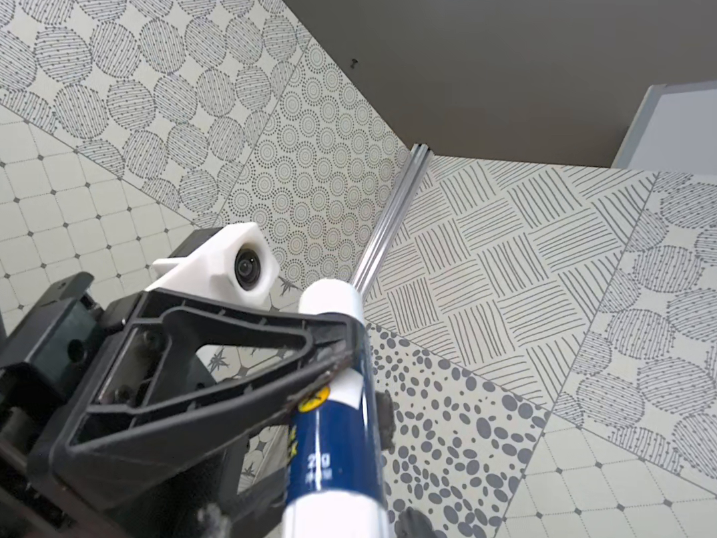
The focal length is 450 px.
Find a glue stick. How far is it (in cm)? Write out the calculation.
Location: (330, 438)
Edge pixels: (288, 481), (381, 481)
Size in the image = 381 − 288 = 93 px
Physical size ≈ 2.1 cm
Distance = focal length × physical size / size in the image = 450 × 2.1 / 93 = 10.2 cm
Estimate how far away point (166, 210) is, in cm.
64.9
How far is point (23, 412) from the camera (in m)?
0.122
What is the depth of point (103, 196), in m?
0.596
